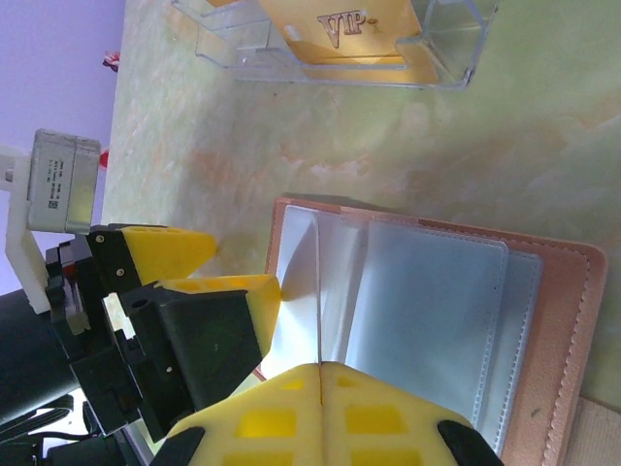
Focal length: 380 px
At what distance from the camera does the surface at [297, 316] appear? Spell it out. eight inches
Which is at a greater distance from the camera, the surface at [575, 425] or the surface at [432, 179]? the surface at [432, 179]
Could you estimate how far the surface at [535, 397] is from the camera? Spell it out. four inches
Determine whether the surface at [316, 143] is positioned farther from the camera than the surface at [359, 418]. yes
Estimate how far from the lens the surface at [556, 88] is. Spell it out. four inches
